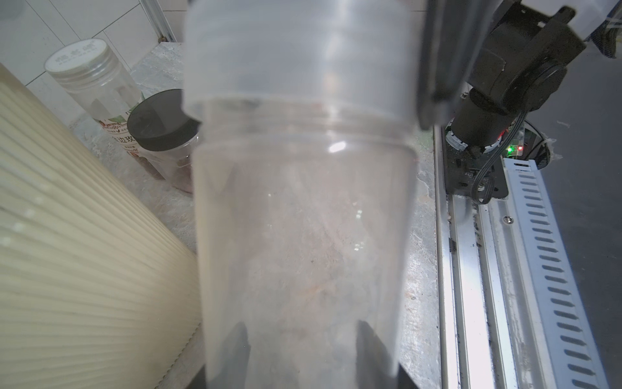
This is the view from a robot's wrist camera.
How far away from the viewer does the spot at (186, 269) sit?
Depth: 22.3 centimeters.
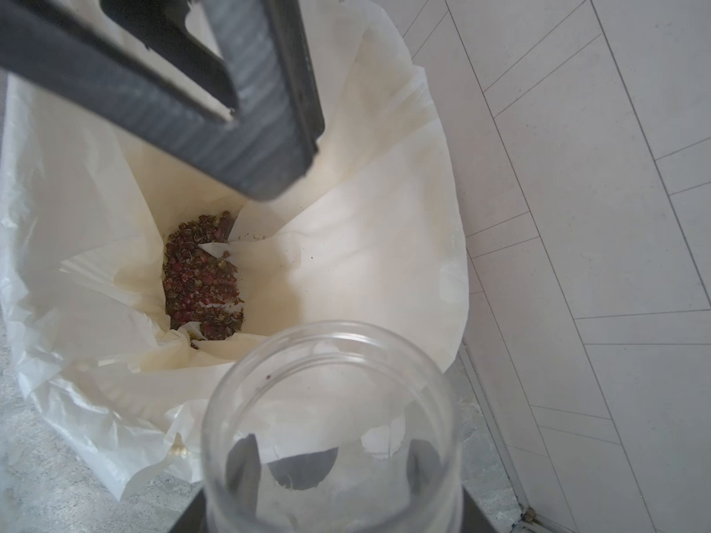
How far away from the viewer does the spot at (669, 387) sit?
Depth: 39.3 centimeters.
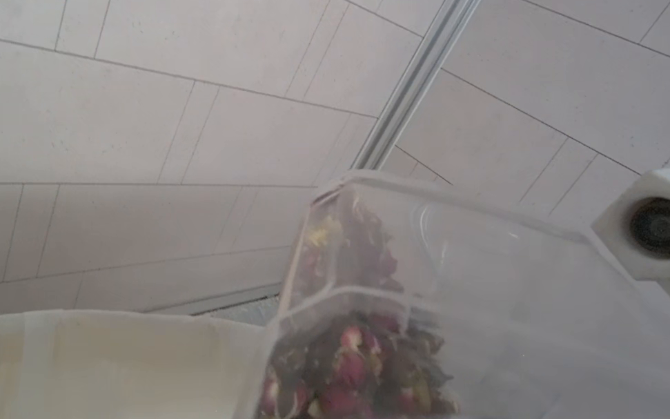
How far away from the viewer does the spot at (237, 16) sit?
Depth: 46.8 centimeters.
